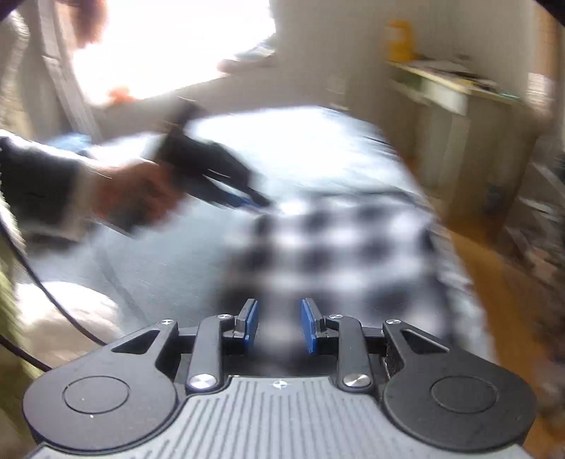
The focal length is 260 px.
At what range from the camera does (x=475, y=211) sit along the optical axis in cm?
107.7

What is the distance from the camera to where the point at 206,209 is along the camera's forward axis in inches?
19.54

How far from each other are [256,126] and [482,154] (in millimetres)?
982

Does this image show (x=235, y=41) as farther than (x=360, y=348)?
Yes

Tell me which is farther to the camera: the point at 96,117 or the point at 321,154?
the point at 96,117

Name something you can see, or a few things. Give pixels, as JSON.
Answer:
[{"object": "black cable", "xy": [53, 300]}]

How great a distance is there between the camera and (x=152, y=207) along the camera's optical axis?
278mm

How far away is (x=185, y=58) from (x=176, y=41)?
18.5 cm

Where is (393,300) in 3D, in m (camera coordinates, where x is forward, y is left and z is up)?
(0.203, -0.096, -0.051)

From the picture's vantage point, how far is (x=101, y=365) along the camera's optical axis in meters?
0.052

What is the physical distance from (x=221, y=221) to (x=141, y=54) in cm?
219.1

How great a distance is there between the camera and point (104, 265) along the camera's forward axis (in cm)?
41.7

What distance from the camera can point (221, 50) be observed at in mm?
1627

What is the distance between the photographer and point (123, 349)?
64 millimetres

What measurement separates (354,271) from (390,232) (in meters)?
0.061

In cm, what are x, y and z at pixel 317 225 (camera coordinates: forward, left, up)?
(28.7, -4.1, 1.6)

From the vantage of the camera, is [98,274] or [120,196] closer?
[120,196]

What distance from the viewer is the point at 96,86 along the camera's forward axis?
4.891ft
